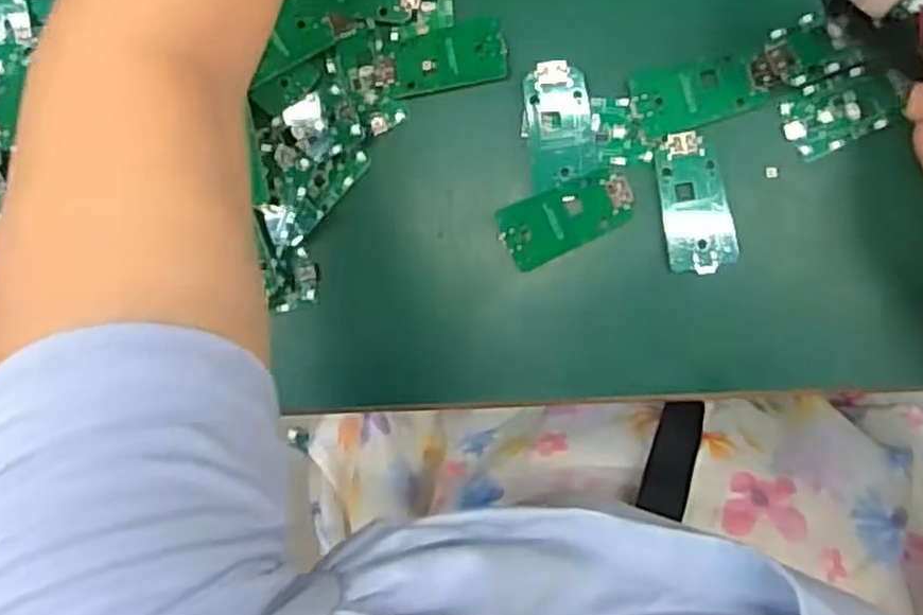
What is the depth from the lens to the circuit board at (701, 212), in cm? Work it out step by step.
Edges: (679, 133), (708, 274)
Physical size parallel to the image plane ~ 6.7 cm
Size in pixels = sqrt((708 - 679)**2 + (274 - 133)**2) = 144 px
Focal length ~ 810 px
Distance = focal length * physical size / size in pixels = 810 * 6.7 / 144 = 37.7 cm
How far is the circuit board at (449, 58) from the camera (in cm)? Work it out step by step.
Edges: (393, 69), (506, 45)
Physical size parallel to the image plane ~ 5.6 cm
Size in pixels = sqrt((506 - 393)**2 + (69 - 45)**2) = 116 px
Distance = focal length * physical size / size in pixels = 810 * 5.6 / 116 = 39.1 cm
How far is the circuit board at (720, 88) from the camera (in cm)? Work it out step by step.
Edges: (630, 103), (793, 62)
Physical size parallel to the image plane ~ 7.8 cm
Size in pixels = sqrt((793 - 630)**2 + (103 - 62)**2) = 168 px
Distance = focal length * physical size / size in pixels = 810 * 7.8 / 168 = 37.6 cm
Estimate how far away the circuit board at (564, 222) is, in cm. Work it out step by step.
Edges: (502, 244), (629, 186)
Physical size parallel to the image plane ~ 6.5 cm
Size in pixels = sqrt((629 - 502)**2 + (244 - 186)**2) = 140 px
Distance = focal length * physical size / size in pixels = 810 * 6.5 / 140 = 37.6 cm
